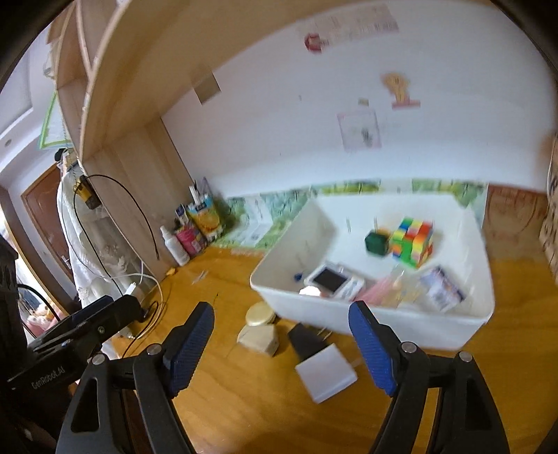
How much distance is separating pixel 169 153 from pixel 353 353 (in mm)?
717

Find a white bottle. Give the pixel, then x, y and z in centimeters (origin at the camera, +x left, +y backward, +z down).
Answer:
(174, 246), at (32.4, -59.1, -0.1)

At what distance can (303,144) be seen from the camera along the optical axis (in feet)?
1.308

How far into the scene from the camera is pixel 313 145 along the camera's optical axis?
1.285 feet

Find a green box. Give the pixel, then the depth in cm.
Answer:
(377,241), 34.1 cm

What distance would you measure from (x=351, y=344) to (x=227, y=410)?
19.6 centimetres

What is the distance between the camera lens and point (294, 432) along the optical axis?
18.5cm

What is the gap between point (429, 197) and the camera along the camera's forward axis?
0.995 ft

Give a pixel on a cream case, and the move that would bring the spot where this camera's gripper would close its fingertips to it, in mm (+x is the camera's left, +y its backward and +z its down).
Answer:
[259,339], offset (35, -162, 97)

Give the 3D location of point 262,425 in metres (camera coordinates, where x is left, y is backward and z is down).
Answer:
(0.026, -0.202, 0.226)

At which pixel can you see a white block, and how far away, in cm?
(326, 375), 20.9 cm

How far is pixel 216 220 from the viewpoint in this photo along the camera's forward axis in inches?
25.19

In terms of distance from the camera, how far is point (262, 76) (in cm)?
32.8

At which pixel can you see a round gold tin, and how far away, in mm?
(259, 313), 342 mm

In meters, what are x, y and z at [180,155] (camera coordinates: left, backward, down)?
(0.336, -0.610, -0.301)

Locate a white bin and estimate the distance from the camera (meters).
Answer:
(328, 310), 0.240 meters

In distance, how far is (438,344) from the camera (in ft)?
0.610

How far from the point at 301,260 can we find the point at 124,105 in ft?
1.595

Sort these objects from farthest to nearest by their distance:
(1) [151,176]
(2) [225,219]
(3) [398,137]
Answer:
(2) [225,219]
(1) [151,176]
(3) [398,137]

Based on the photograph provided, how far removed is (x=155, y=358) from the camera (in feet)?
0.211

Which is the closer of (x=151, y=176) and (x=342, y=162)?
(x=342, y=162)

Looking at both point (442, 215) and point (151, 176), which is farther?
point (151, 176)

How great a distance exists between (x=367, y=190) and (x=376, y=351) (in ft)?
1.233
